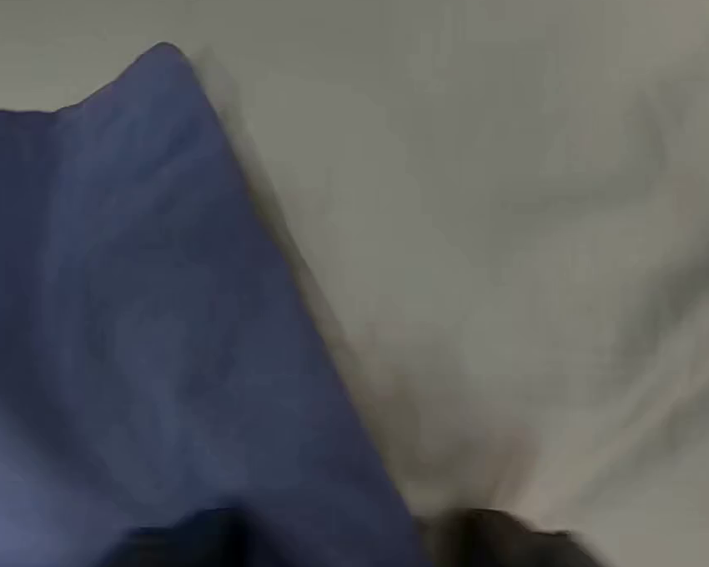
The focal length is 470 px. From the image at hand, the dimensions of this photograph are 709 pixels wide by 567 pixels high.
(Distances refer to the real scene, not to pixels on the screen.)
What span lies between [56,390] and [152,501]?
0.044 metres

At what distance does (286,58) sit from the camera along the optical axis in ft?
0.503

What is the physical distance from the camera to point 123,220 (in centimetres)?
13.3

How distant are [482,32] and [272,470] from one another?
158mm

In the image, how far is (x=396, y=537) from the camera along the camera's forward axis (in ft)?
0.316

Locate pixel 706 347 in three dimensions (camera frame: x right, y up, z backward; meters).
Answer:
(0.095, -0.015, -0.105)

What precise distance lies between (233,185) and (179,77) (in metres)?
0.052

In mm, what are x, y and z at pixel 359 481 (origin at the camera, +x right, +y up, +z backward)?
(1, -45, -101)

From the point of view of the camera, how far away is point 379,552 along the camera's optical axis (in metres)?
0.096

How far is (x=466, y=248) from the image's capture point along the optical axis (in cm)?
12.0

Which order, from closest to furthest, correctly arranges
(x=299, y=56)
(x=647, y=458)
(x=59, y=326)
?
(x=647, y=458), (x=59, y=326), (x=299, y=56)

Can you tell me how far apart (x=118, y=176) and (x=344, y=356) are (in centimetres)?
9.4

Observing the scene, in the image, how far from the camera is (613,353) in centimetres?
10.6

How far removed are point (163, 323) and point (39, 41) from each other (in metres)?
0.181

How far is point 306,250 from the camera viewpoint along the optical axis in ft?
0.402

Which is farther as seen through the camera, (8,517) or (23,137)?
(23,137)

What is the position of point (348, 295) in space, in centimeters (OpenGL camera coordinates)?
(-0.2, -0.3, -11.7)

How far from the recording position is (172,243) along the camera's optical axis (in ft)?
0.423

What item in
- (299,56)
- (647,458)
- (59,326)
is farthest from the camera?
(299,56)

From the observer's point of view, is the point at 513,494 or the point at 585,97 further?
the point at 585,97

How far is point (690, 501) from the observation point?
0.295 ft

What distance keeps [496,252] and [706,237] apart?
6.9 centimetres

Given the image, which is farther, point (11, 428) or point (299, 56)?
point (299, 56)
